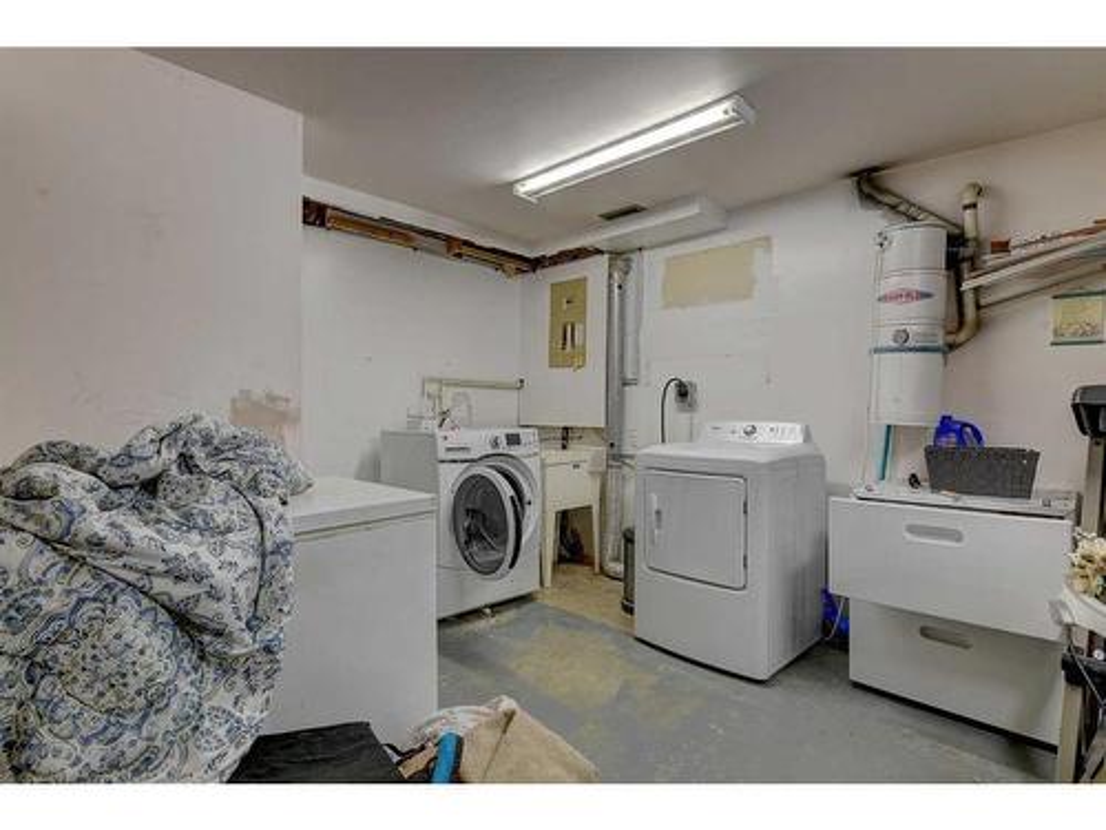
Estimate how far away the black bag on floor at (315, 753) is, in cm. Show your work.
Edges: (228, 781), (403, 779)
Physical size: about 32.8 cm
Size in pixels = sqrt((403 - 228)^2 + (781 - 779)^2) = 175 px
Focal length: about 520 px
Distance = focal length * physical size / size in pixels = 520 * 32.8 / 175 = 97.5 cm
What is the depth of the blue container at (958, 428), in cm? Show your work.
Edges: (932, 436), (984, 438)
Physical size: about 22.5 cm
Size in pixels = sqrt((984 - 932)^2 + (438 - 436)^2) = 52 px
Distance = focal length * physical size / size in pixels = 520 * 22.5 / 52 = 225.0 cm
